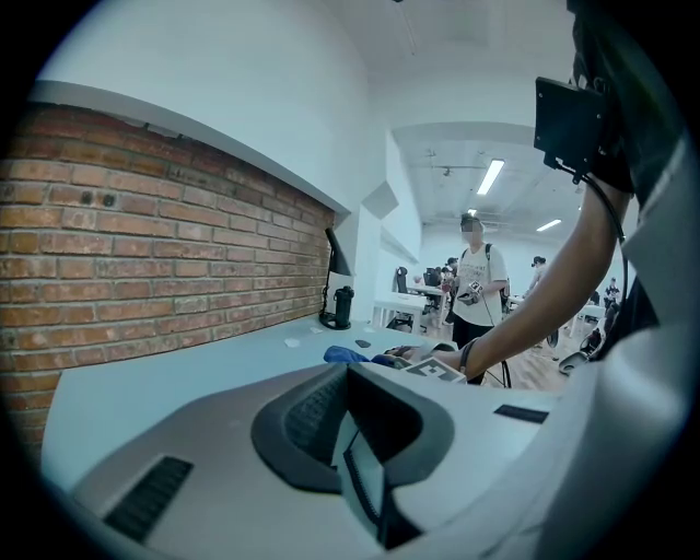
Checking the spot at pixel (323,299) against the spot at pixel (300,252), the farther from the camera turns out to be the spot at pixel (323,299).
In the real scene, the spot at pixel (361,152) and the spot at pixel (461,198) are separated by 473 cm, point to point.
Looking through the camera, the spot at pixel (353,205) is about 102 cm away.
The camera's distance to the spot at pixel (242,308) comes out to 59 cm.
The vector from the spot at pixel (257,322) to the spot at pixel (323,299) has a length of 48 cm.
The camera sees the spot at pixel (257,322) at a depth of 66 cm.
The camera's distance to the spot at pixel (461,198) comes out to 410 cm.
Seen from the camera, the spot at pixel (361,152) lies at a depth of 99 cm.
